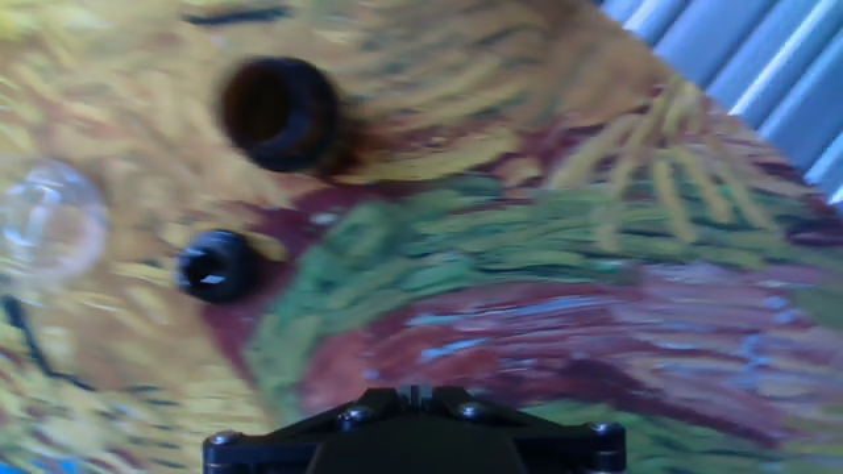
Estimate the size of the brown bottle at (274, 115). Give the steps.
Physical span ≈ 5.5 cm
Opposite edges: (221, 115), (340, 115)
Span in pixels = 340 - 221 = 119 px
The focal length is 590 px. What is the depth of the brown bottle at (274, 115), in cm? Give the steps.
Distance = focal length · physical span / span in pixels = 590 · 5.5 / 119 = 27.3 cm
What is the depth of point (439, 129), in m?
0.351
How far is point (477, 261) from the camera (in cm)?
35.6
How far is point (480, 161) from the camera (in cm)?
35.2
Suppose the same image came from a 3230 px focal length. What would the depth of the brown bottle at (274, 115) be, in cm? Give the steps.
Distance = focal length · physical span / span in pixels = 3230 · 5.5 / 119 = 149.3 cm
